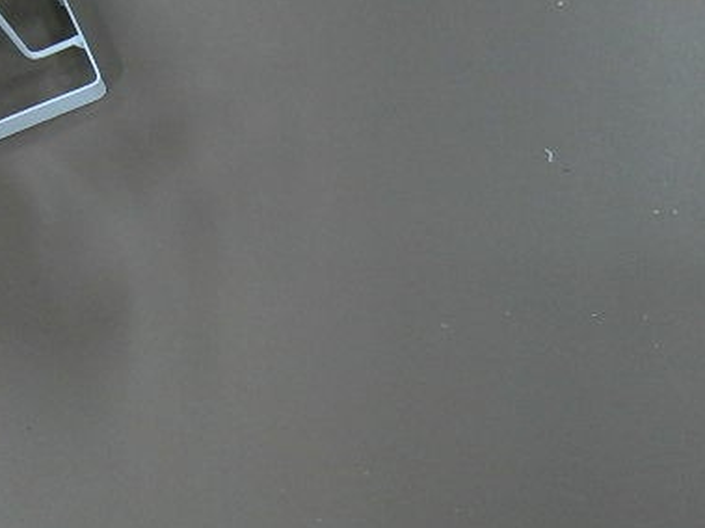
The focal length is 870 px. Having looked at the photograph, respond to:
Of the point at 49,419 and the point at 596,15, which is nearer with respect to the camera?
the point at 49,419

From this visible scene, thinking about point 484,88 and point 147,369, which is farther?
point 484,88

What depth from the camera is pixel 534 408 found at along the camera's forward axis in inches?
16.22

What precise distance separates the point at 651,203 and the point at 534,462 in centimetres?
14.6

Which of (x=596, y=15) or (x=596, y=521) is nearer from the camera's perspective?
(x=596, y=521)

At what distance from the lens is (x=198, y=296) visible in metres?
0.416

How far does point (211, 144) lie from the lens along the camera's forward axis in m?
0.438

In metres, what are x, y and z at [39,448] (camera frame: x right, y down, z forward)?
(-0.144, 0.085, 0.392)

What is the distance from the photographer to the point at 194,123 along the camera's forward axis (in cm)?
44.0

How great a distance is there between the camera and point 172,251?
42.1cm

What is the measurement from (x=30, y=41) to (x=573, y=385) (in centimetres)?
32.0

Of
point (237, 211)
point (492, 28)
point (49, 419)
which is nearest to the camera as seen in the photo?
point (49, 419)

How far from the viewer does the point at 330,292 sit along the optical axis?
42.1 centimetres

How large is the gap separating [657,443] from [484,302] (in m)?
0.106

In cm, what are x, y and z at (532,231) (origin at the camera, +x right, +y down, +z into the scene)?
(9.0, -1.6, 43.6)

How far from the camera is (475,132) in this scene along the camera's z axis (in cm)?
44.9

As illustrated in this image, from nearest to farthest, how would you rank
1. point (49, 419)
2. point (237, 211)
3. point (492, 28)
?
point (49, 419) → point (237, 211) → point (492, 28)

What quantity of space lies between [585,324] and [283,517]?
17.3 cm

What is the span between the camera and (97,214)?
16.71 inches

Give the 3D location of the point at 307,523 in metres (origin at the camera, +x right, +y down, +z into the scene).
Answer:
(-0.021, 0.119, 0.390)

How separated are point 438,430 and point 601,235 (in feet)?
0.425

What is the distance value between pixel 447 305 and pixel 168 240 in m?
0.140

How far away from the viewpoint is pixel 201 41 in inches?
17.82
